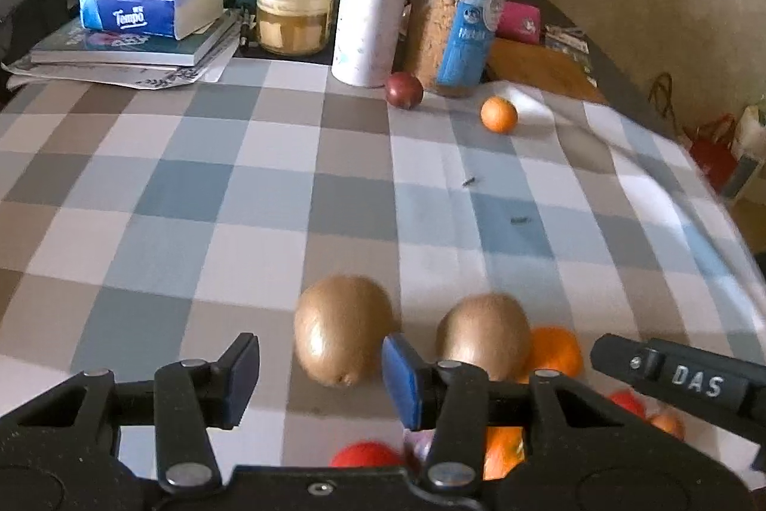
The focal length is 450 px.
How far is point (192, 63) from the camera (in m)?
0.438
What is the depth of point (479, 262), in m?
0.302
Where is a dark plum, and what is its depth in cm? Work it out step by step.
Pixel: (403, 90)
Opposite edges: (385, 90), (423, 90)
Size in the image = 423 - 385 = 38 px
Actual size: about 3.7 cm
Depth = focal length * actual size / size in the image = 450 * 3.7 / 38 = 43.8 cm
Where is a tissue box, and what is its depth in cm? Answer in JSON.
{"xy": [152, 5], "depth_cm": 42.5}
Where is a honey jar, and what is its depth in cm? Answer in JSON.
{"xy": [295, 8], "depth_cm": 43.4}
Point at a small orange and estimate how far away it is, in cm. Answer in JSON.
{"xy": [498, 114], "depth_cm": 40.2}
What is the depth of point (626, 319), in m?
0.277
